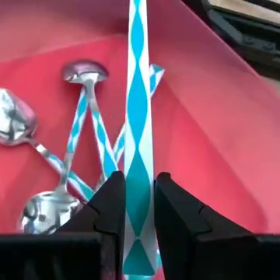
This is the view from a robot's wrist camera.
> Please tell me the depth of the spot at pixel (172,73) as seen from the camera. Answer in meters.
0.231 m
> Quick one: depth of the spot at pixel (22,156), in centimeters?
17.5 cm
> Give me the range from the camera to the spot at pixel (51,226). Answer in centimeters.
13.8 cm
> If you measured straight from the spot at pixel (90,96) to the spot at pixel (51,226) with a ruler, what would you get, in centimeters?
10.1 cm
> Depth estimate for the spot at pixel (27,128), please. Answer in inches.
6.8 in
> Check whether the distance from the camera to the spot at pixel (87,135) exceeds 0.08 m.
yes
